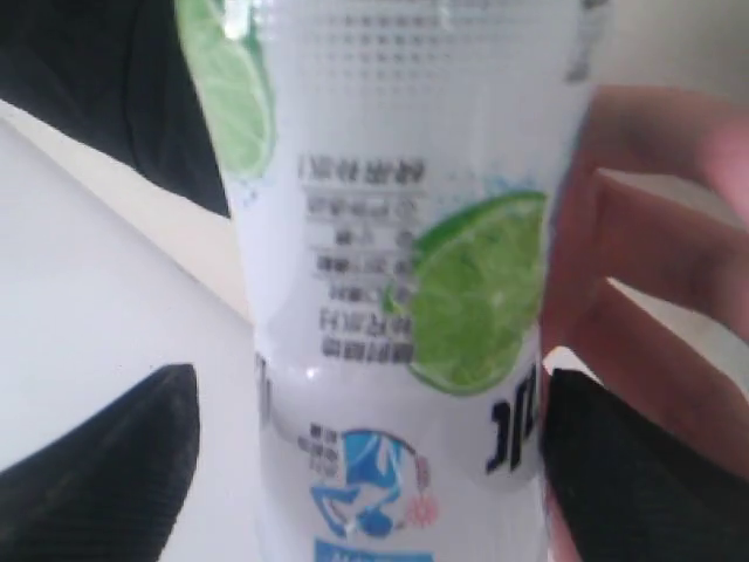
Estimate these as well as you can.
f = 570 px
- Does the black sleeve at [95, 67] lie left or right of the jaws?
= left
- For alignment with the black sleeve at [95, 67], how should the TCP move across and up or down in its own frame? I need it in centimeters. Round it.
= left: 9 and up: 6
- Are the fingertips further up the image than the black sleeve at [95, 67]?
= no
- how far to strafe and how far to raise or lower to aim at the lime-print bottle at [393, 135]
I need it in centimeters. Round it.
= right: 0 and up: 6
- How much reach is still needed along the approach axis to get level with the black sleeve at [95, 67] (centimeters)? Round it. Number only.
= 10
